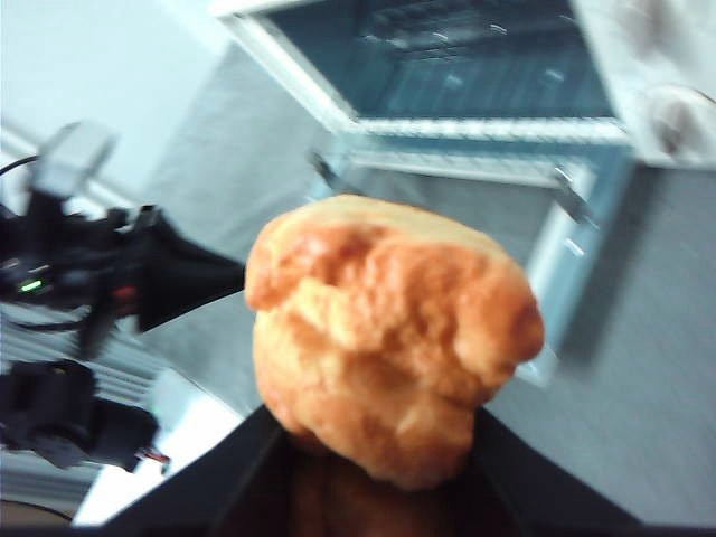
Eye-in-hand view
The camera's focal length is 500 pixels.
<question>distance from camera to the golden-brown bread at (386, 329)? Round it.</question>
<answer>8 cm</answer>
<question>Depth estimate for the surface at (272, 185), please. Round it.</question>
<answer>63 cm</answer>
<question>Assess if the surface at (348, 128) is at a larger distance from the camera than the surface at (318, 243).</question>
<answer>yes</answer>
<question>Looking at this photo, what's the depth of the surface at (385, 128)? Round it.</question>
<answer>47 cm</answer>
